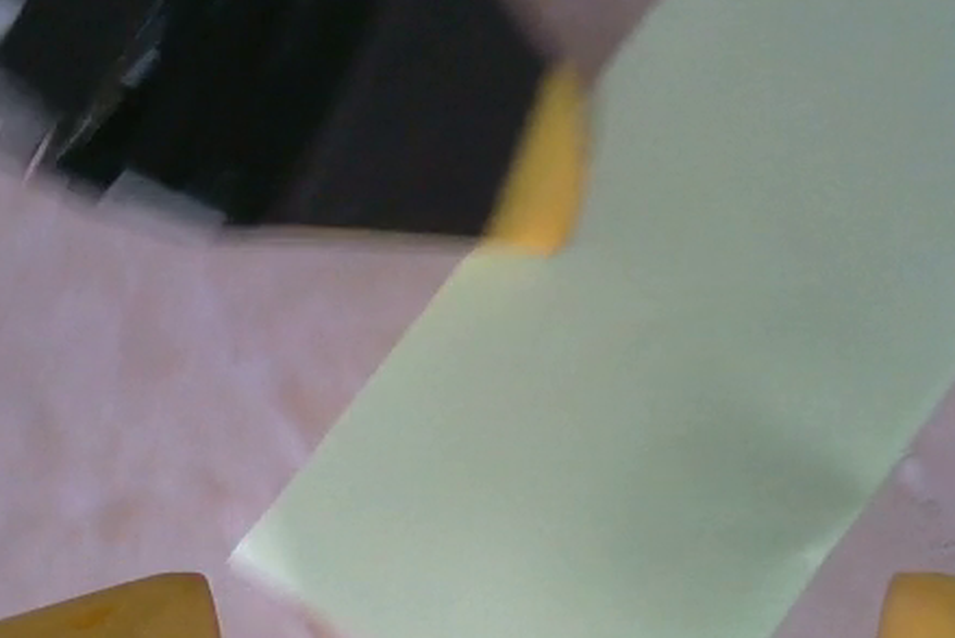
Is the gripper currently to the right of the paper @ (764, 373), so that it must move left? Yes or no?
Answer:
No.
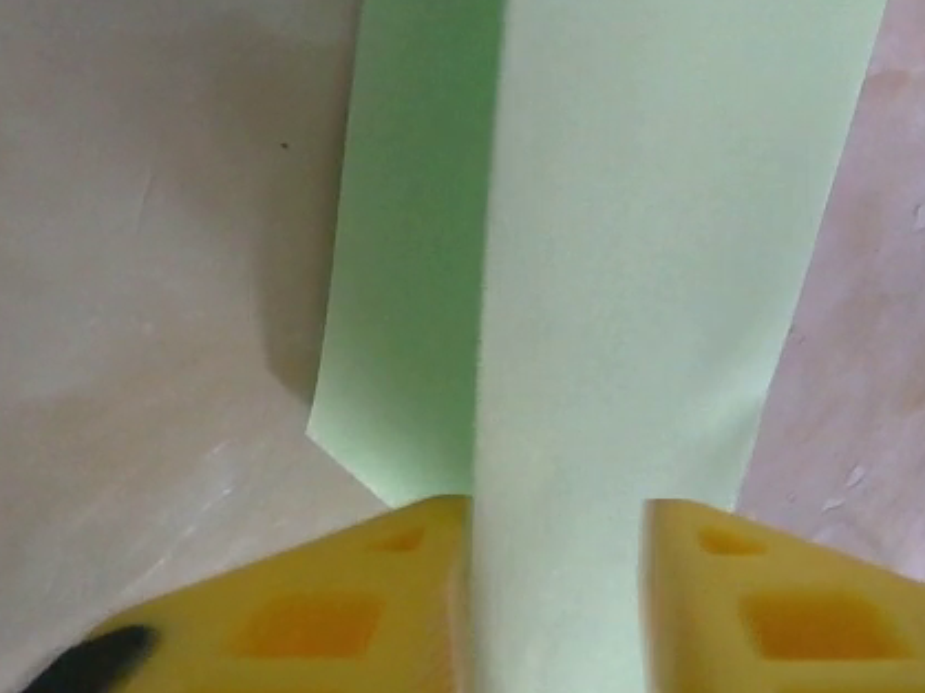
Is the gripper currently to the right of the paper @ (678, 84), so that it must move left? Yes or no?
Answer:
No.
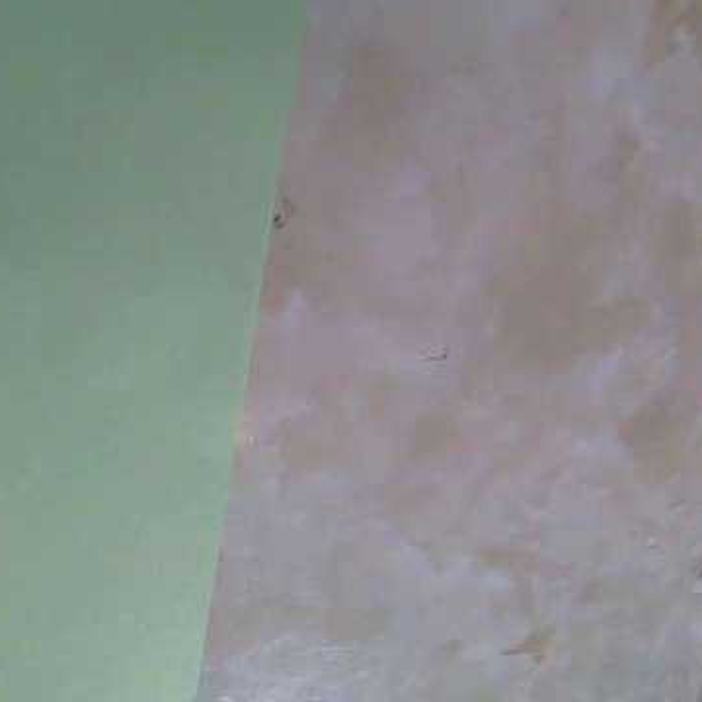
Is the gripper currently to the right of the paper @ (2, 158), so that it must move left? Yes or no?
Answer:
Yes.
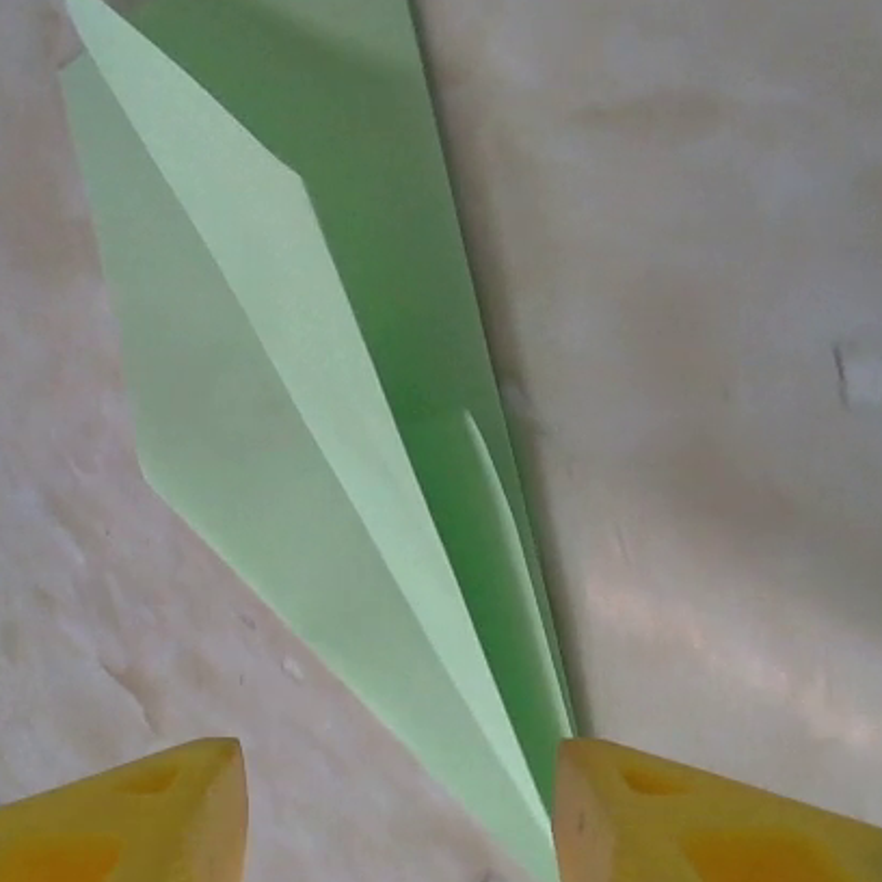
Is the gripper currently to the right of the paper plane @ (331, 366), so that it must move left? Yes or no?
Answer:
Yes.
